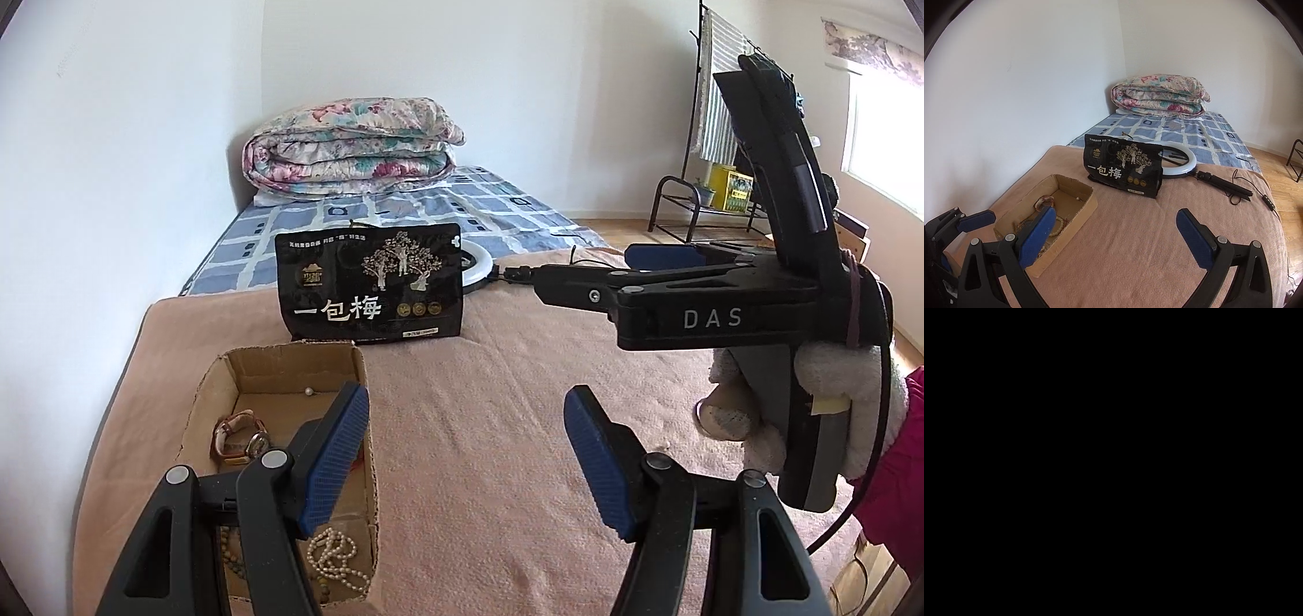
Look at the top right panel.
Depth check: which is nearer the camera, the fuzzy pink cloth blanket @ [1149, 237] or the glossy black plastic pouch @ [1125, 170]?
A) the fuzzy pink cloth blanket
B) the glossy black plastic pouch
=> A)
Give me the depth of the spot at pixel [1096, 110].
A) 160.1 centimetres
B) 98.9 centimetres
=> B)
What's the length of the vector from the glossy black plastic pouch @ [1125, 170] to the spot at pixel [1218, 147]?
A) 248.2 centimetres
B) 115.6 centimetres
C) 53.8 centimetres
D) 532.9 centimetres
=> C)
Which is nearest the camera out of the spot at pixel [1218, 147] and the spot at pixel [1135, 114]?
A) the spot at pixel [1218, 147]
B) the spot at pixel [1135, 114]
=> A)
